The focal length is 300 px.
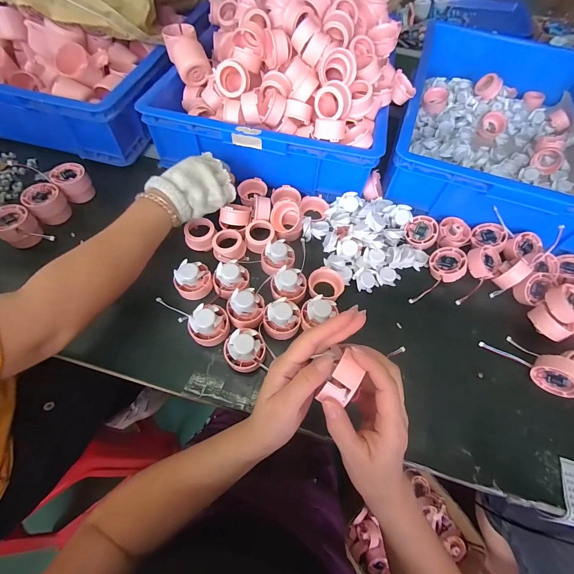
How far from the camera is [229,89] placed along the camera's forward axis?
0.507 metres

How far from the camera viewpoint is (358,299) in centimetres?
46.7

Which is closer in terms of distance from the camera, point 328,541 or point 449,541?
point 328,541

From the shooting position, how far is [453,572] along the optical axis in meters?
0.283

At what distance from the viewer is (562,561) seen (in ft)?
1.366

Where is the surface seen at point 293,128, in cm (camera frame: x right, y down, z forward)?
(1.0, -26.3, 49.0)

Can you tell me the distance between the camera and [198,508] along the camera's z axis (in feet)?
0.987

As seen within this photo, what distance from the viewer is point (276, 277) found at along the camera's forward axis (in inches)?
17.25

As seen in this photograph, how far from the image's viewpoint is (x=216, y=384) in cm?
39.4

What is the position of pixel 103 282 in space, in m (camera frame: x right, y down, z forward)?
(-0.209, -0.005, 0.339)

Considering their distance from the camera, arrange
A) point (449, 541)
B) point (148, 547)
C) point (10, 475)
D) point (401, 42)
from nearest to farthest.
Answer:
point (148, 547) < point (10, 475) < point (449, 541) < point (401, 42)

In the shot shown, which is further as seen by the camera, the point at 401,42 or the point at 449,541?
the point at 401,42

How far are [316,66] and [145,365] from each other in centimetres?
63.1

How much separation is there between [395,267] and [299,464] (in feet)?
1.228

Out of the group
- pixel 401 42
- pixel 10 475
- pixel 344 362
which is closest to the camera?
pixel 344 362

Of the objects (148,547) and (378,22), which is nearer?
(148,547)

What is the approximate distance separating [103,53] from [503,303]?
0.800 meters

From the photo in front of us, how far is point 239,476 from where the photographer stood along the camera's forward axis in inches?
11.54

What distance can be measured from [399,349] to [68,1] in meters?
0.756

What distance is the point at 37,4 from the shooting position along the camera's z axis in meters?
0.468

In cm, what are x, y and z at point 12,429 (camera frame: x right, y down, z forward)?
(-41.1, 21.3, 45.0)

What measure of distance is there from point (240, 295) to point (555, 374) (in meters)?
0.429

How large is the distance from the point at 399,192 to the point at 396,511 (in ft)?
1.512
